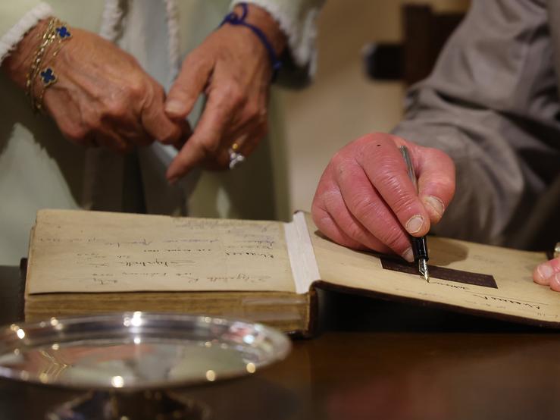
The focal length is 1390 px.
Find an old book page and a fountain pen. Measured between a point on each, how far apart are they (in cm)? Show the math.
Old book page: at (450, 278), depth ≈ 90.0 cm
Fountain pen: at (416, 240), depth ≈ 91.7 cm
Difference in the image plane ≈ 3.3 cm
Depth difference = 91.7 - 90.0 = 1.7 cm
Total distance = √(difference in the image plane² + depth difference²) = √(3.3² + 1.7²) = 3.7 cm
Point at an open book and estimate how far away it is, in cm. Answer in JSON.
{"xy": [261, 271], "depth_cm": 85.6}
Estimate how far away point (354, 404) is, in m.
0.72
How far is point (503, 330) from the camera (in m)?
0.87
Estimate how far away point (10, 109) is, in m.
1.24
